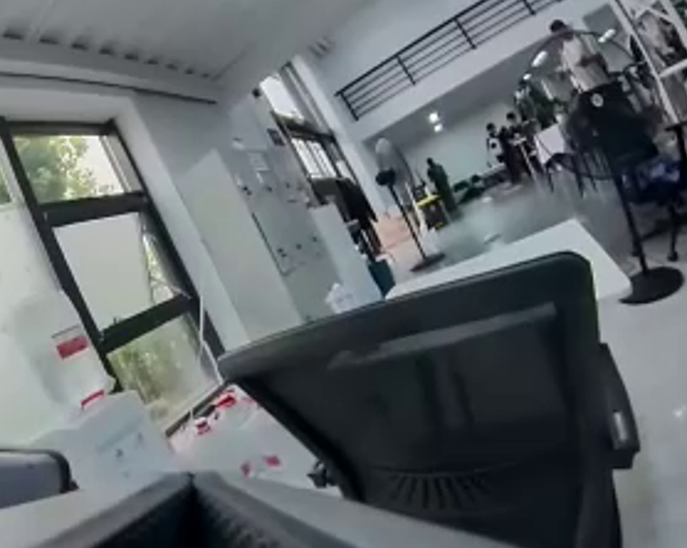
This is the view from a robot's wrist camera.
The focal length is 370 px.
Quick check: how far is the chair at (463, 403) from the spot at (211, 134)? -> Around 3.106 metres
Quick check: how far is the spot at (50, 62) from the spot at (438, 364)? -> Around 2.476 metres
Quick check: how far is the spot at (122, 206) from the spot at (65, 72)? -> Around 0.968 metres
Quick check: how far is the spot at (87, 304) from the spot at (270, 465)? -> Around 1.390 metres
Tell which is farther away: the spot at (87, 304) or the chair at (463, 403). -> The spot at (87, 304)
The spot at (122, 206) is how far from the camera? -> Around 2.177 metres
